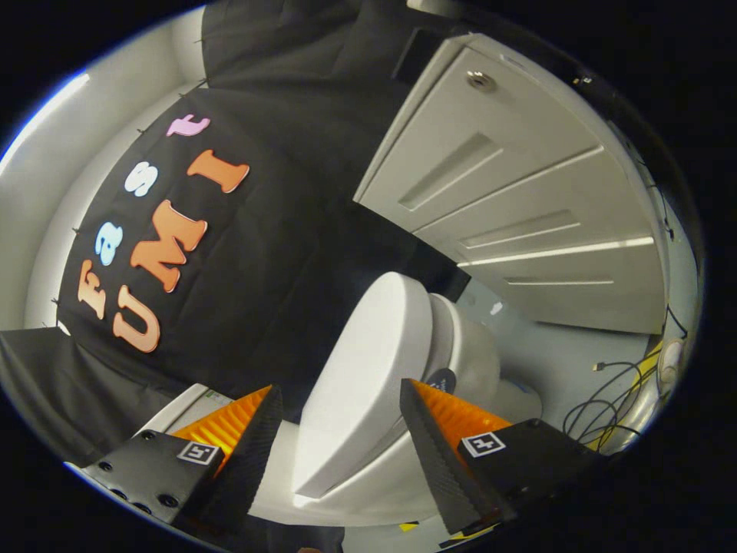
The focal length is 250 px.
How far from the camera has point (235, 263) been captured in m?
1.07

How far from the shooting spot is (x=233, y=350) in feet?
3.65

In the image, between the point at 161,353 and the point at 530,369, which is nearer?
the point at 530,369

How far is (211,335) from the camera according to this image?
107.4cm

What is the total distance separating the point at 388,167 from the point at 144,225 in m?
1.35

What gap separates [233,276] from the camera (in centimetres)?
107.0

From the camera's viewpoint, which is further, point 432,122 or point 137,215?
point 137,215

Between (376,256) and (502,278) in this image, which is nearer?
(502,278)

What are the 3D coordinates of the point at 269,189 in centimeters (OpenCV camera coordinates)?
(-45.6, -48.3, 106.6)

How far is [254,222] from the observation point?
3.498 feet

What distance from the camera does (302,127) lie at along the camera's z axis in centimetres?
105.4

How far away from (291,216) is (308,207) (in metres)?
0.09

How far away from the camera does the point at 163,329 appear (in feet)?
3.30

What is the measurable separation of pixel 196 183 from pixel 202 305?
722mm

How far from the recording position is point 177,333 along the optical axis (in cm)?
102.8

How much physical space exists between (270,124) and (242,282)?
3.167ft

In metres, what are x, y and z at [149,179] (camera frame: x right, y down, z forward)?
(-1.207, -0.665, 0.905)

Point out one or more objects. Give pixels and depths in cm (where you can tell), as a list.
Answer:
- toilet (466,353)
- white door (516,200): 26.8 cm
- lid (362,384)
